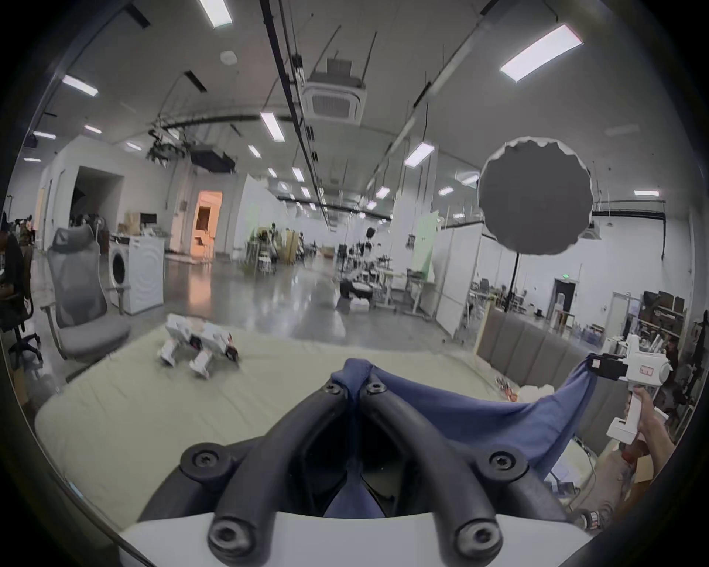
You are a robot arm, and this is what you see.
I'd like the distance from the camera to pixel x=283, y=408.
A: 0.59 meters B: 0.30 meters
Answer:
A
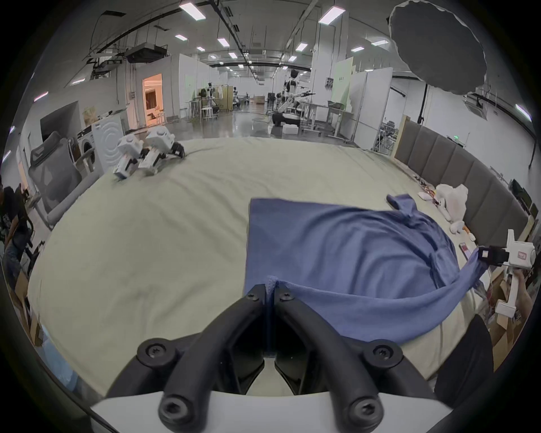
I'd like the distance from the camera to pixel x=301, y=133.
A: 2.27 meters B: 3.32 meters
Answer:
B
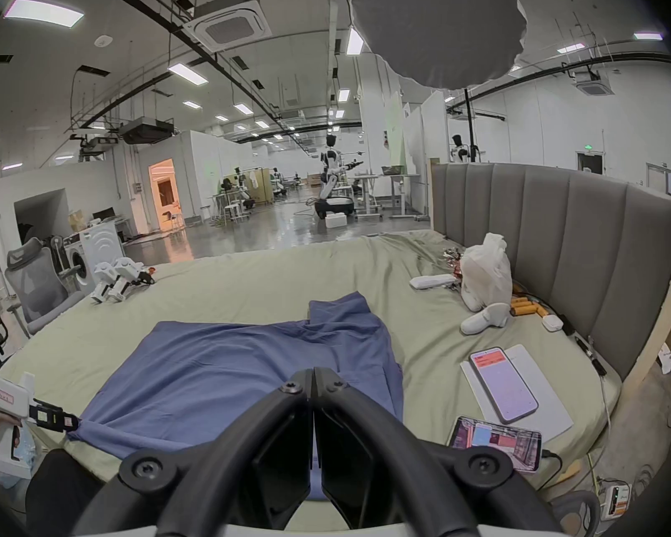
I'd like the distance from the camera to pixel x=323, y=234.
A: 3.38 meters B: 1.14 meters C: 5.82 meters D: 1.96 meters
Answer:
A
